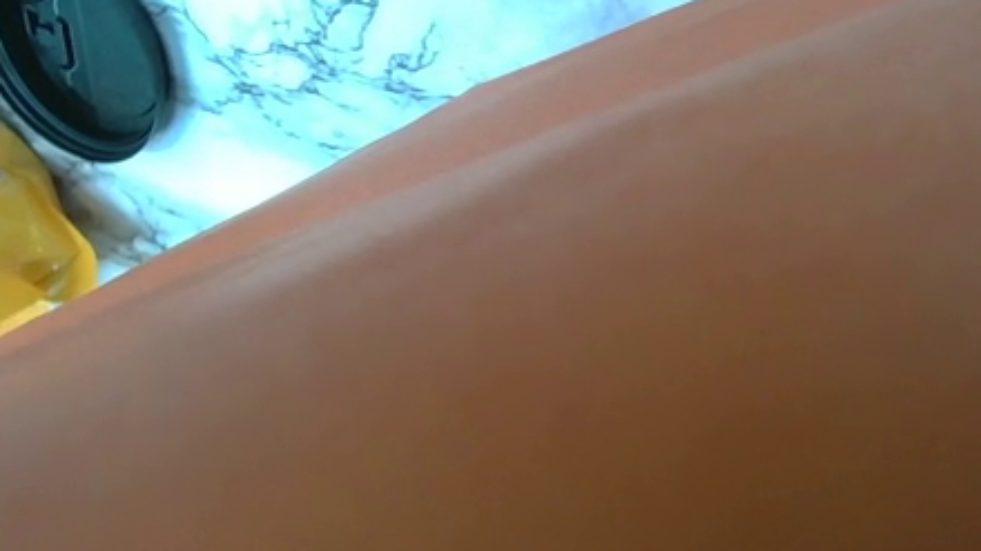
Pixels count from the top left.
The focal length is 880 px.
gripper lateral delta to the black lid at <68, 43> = Left by 21.2cm.
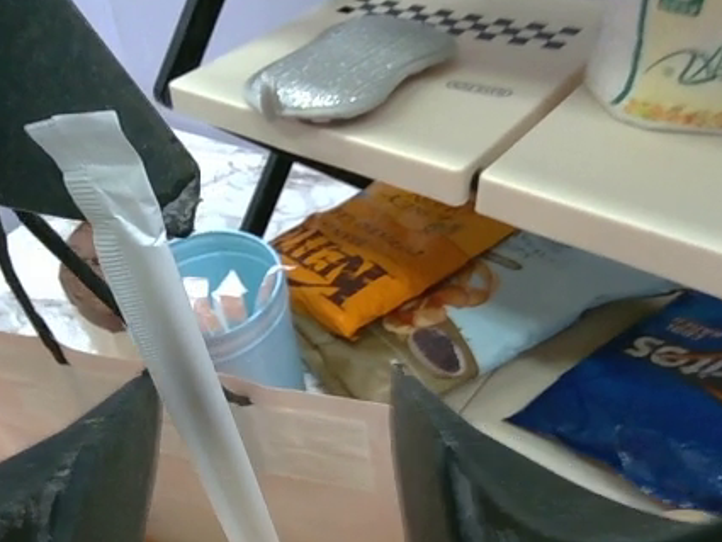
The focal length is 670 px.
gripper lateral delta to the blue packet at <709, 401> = Right by 24.8cm.
